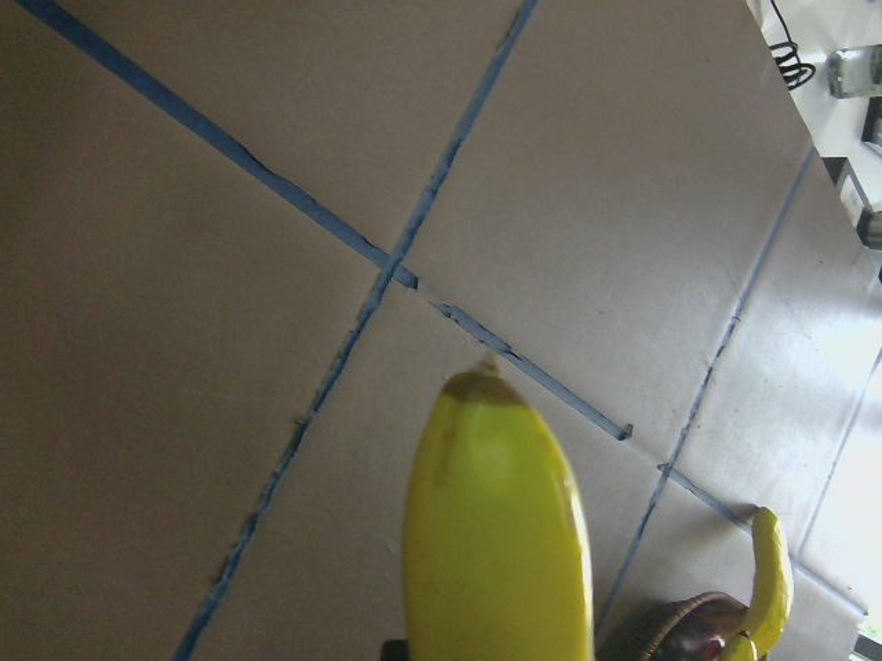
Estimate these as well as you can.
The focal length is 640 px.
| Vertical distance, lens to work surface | 342 millimetres |
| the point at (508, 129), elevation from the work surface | 0 millimetres |
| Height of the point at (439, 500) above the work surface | 242 millimetres |
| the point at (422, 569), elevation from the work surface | 245 millimetres |
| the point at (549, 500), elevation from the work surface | 257 millimetres |
